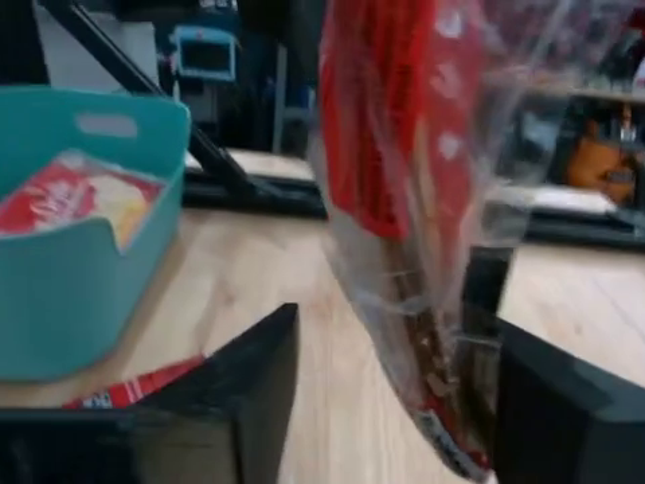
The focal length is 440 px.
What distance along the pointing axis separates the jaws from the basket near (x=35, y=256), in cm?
10.0 cm.

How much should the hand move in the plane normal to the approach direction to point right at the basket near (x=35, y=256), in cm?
15.7 cm to the left / 2.4 cm down.

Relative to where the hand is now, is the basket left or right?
Left.

